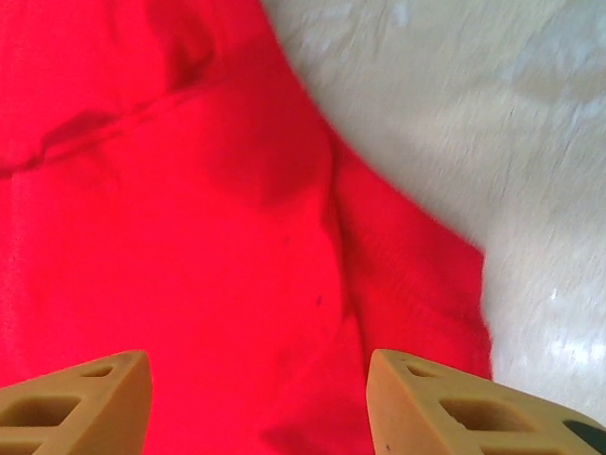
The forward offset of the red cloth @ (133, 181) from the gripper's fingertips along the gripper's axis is 8 centimetres.
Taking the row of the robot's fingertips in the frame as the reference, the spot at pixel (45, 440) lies below it.
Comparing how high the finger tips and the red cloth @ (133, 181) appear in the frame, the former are lower.
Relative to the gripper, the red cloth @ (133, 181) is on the left.
